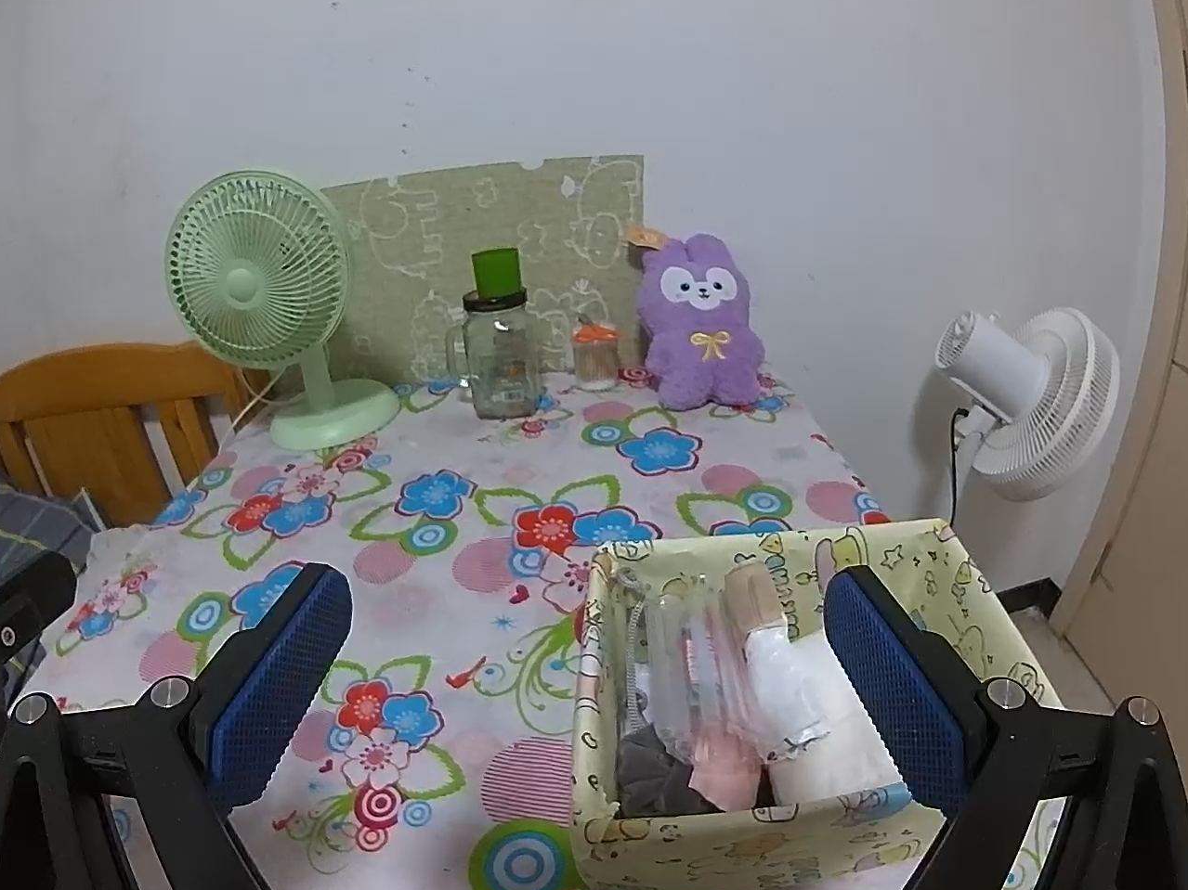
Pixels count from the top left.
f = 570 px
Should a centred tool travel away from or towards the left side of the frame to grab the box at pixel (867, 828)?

away from

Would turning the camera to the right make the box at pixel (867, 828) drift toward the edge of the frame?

no

